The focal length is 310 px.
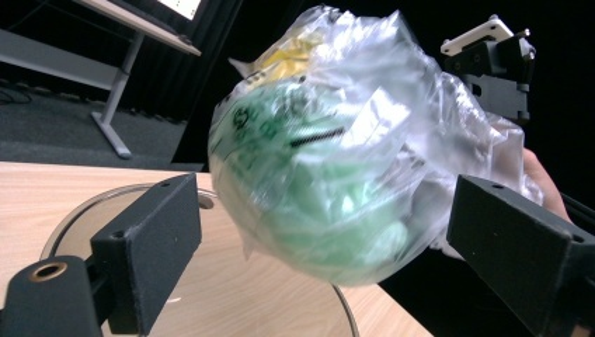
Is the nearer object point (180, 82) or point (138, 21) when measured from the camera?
point (138, 21)

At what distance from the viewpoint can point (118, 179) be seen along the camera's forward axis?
1.487ft

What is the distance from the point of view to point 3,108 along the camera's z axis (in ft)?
5.390

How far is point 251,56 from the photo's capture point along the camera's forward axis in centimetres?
159.1

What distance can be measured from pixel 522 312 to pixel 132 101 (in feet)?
9.154

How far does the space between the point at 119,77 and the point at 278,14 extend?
113.3 centimetres

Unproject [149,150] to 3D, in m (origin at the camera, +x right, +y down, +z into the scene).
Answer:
(-1.008, -0.121, 2.065)

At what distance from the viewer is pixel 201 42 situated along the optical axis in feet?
8.266

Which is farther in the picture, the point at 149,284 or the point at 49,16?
the point at 49,16

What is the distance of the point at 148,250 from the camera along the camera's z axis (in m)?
0.065

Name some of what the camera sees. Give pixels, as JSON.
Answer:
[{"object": "bag", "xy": [323, 174]}]

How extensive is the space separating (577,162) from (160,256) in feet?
4.316

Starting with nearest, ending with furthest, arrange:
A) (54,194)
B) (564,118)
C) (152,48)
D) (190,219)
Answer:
(190,219) < (54,194) < (564,118) < (152,48)

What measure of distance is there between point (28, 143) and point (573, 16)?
2.347m

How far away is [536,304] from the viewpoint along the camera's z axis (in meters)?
0.069

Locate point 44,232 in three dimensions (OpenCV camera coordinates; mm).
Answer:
(-264, 66, 314)

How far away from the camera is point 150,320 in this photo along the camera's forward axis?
6.5 cm

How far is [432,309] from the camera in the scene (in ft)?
3.536
